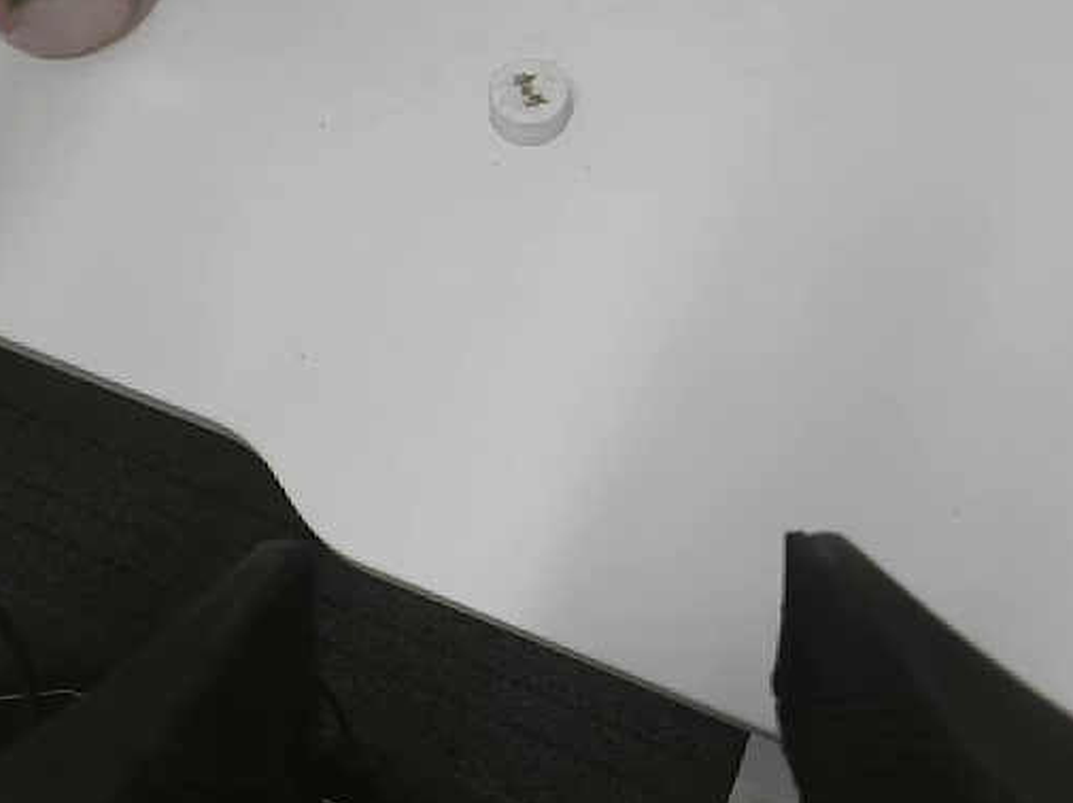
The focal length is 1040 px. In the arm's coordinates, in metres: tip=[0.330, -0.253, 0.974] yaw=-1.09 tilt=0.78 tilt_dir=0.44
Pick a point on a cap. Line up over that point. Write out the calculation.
Cap: at (530, 100)
Spot straight below the gripper: (503, 763)
Gap right in the image: about 0.005 m
Gap up in the image: about 0.209 m
Image right, in the arm's axes = (cos(yaw), sin(yaw)) = (cos(-1.09), sin(-1.09)) = (0.462, -0.887)
Image up, in the arm's axes = (-sin(yaw), cos(yaw)) = (0.887, 0.462)
Move = gap right * image right + gap up * image up = 0.005 * (0.462, -0.887) + 0.209 * (0.887, 0.462) = (0.188, 0.092) m
Goal = tip + move = (0.330, -0.253) + (0.188, 0.092) = (0.518, -0.161) m
Distance to move = sqrt(0.188^2 + 0.092^2) = 0.209 m
Lined up before the move (within 0.02 m)? 0.209 >= 0.02, so no
